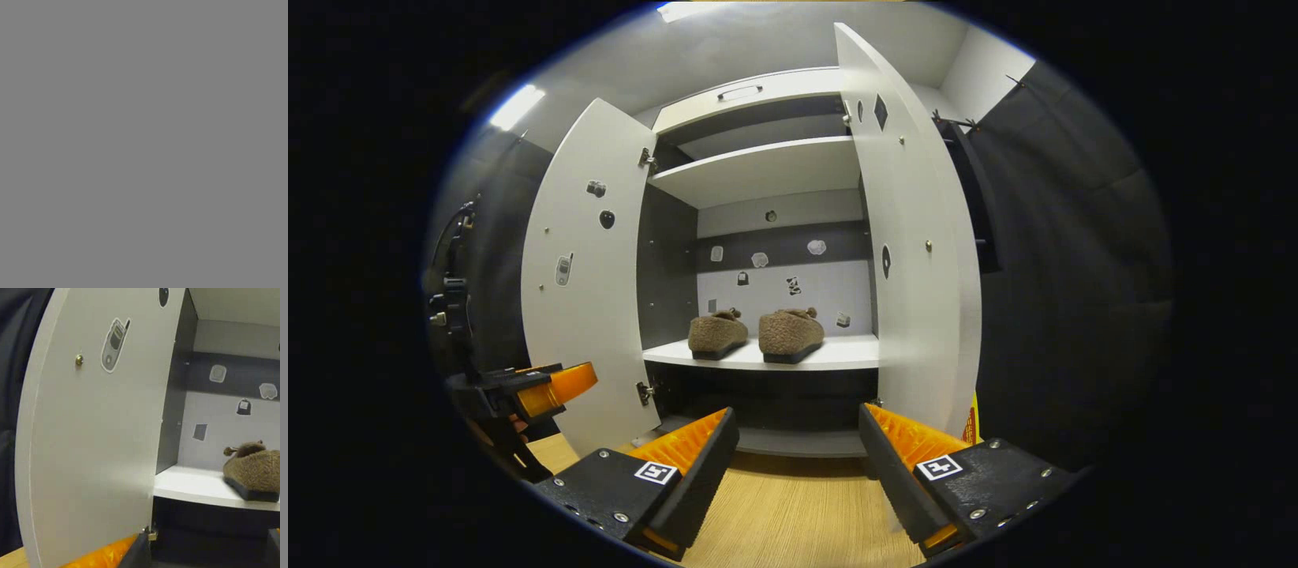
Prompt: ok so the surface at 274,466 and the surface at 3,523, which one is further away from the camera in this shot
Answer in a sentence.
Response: That's the surface at 3,523.

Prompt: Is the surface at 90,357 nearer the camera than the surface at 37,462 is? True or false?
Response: False.

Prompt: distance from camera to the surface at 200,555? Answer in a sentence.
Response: I'd say 0.557 m.

